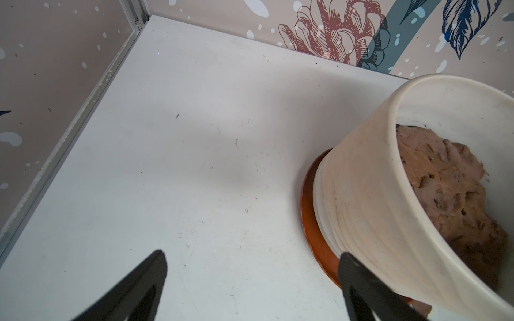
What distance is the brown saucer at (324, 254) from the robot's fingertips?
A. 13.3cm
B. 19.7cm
B. 19.7cm
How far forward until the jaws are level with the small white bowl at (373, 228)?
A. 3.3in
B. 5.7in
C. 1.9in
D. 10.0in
C. 1.9in
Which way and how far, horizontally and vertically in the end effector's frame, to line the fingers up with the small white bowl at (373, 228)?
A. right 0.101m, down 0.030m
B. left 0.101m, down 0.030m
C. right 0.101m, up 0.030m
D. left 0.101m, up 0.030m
A. right 0.101m, down 0.030m
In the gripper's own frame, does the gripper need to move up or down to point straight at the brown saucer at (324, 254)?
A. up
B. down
B. down
